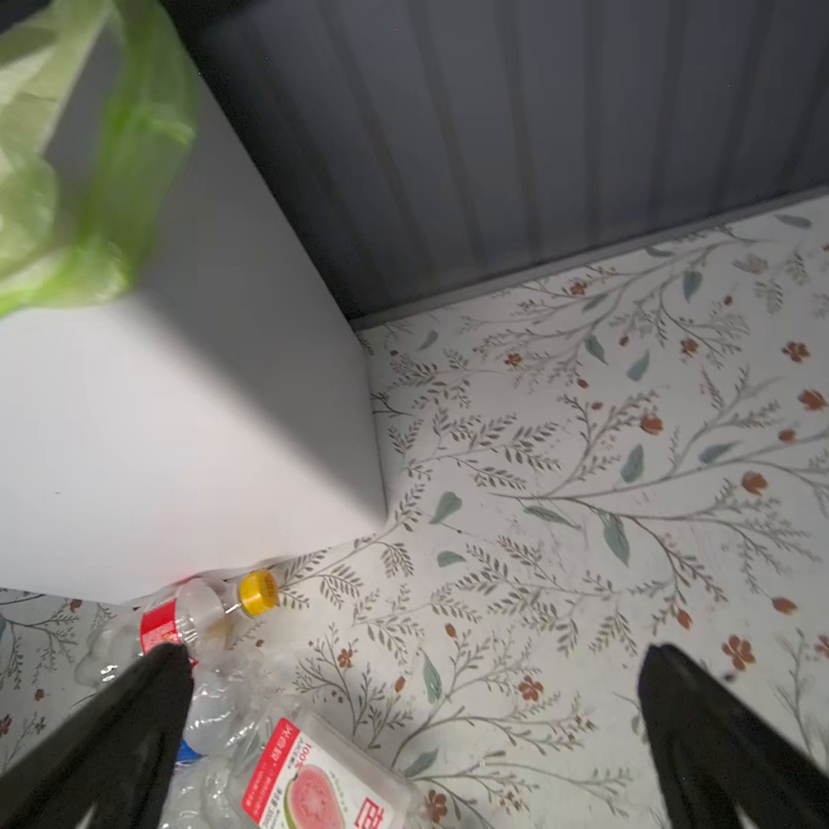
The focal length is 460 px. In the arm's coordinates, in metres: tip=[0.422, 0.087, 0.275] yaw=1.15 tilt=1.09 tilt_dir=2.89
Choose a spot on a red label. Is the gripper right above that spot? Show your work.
Red label: at (285, 732)
Going straight down, the gripper lands at: (539, 717)
Error right in the image ≈ -0.159 m
Error up in the image ≈ -0.005 m
Image right, in the arm's axes = (cos(yaw), sin(yaw)) = (cos(1.15), sin(1.15)) = (0.408, 0.913)
Image up, in the arm's axes = (-sin(yaw), cos(yaw)) = (-0.913, 0.408)
Move = error right × image right + error up × image up = -0.159 × (0.408, 0.913) + (-0.005) × (-0.913, 0.408) = (-0.060, -0.147) m
Target = tip + move = (0.422, 0.087) + (-0.060, -0.147) = (0.362, -0.060) m
Length of the move = √((-0.060)² + (-0.147)²) = 0.159 m
Lined up (within 0.02 m)? 0.159 ≥ 0.02, so no
